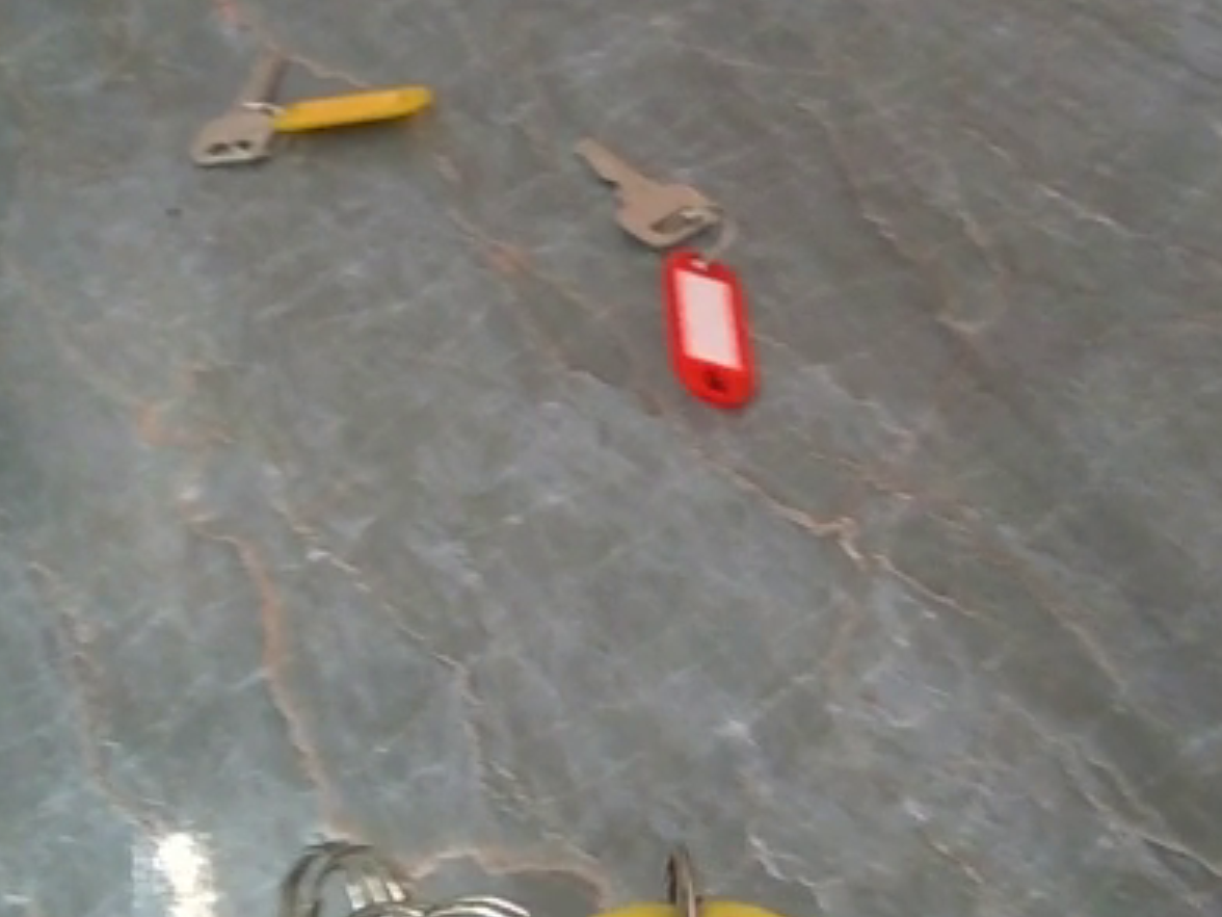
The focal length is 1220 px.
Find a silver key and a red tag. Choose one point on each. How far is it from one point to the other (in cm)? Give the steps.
Silver key: pixel (662, 216), depth ≈ 33.4 cm
Red tag: pixel (702, 294), depth ≈ 31.1 cm
Gap in the image plane ≈ 2.8 cm
Depth gap = 33.4 - 31.1 = 2.3 cm
Total distance = sqrt(gap in the image plane^2 + depth gap^2) = sqrt(2.8^2 + 2.3^2) = 3.6 cm
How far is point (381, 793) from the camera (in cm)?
25.3
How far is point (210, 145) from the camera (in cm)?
36.6
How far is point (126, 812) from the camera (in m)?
0.255
